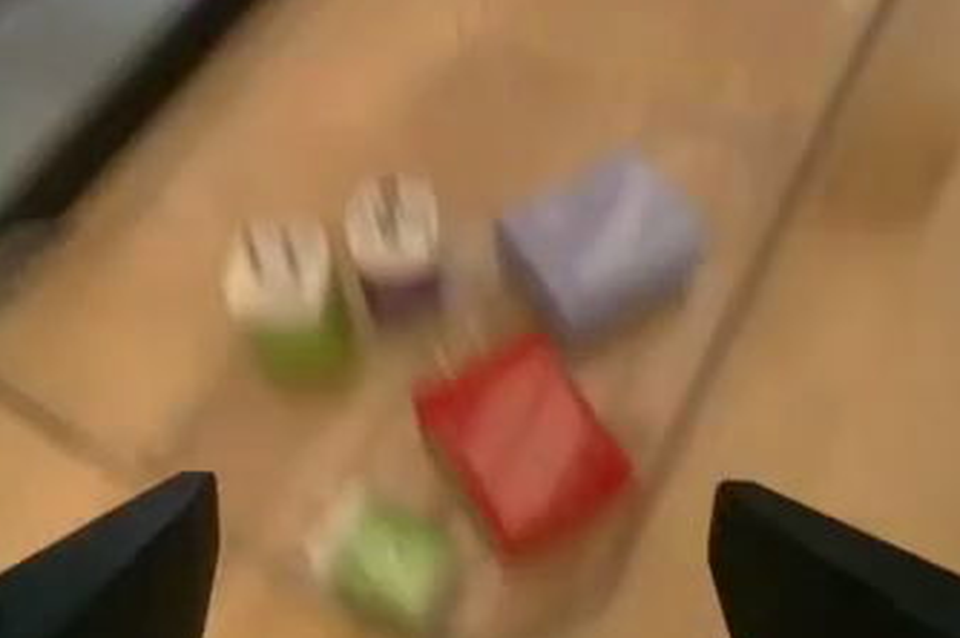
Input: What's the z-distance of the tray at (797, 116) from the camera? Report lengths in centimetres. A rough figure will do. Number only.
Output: 36
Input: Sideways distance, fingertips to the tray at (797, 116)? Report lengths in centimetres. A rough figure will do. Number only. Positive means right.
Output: +15
